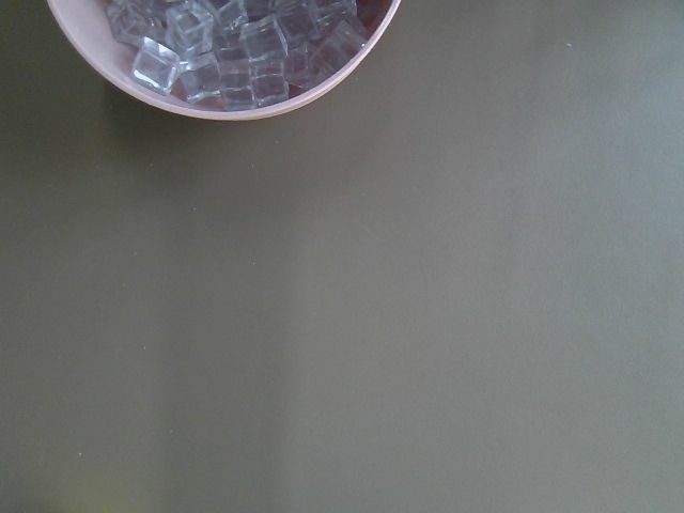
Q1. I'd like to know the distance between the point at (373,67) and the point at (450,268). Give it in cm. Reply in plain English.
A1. I'd say 15.2cm.

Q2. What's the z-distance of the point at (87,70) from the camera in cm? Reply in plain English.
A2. Approximately 35.2cm.

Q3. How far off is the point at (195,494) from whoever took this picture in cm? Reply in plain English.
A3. 36.7cm.

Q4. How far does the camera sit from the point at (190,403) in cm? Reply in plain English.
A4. Maybe 36.3cm.

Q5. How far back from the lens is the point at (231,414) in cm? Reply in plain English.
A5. It's 36.3cm away.

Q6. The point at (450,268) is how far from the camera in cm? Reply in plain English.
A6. It's roughly 35.3cm from the lens.

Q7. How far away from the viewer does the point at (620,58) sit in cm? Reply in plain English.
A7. About 34.2cm from the camera.

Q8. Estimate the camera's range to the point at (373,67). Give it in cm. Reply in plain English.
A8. Approximately 34.7cm.

